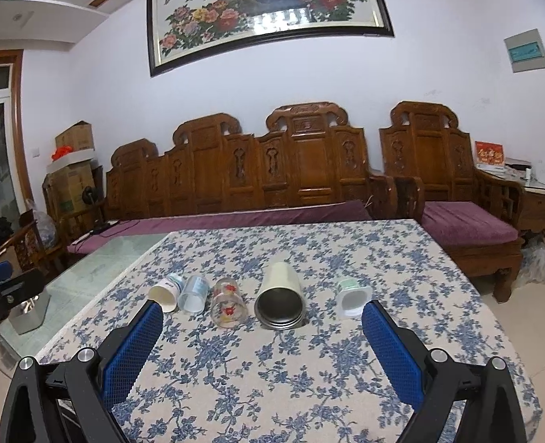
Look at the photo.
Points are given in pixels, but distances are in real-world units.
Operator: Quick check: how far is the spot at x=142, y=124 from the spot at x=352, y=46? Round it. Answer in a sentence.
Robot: I'd say 168 cm.
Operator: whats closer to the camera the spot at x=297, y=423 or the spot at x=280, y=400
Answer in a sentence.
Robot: The spot at x=297, y=423 is the nearer one.
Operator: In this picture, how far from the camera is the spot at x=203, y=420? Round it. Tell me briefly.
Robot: Roughly 25 cm from the viewpoint.
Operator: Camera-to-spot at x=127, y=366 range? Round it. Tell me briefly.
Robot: 7 cm.
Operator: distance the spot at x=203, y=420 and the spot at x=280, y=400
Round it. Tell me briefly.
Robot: Somewhere around 11 cm.
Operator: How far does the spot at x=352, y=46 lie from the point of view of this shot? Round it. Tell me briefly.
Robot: About 126 cm.
